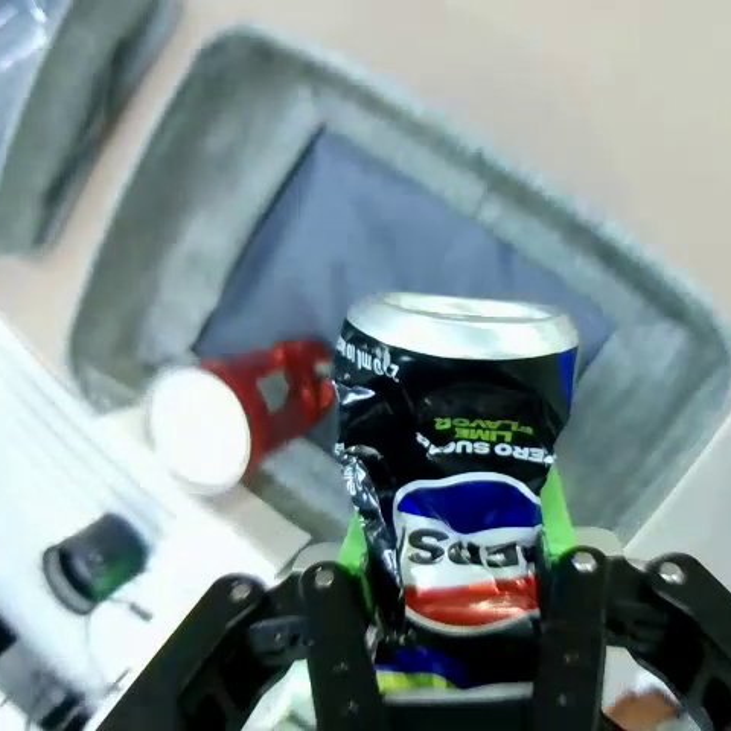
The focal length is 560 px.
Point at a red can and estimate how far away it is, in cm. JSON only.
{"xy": [226, 411], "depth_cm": 20.4}
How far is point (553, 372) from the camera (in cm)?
11.7
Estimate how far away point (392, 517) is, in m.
0.115
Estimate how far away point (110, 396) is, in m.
0.269
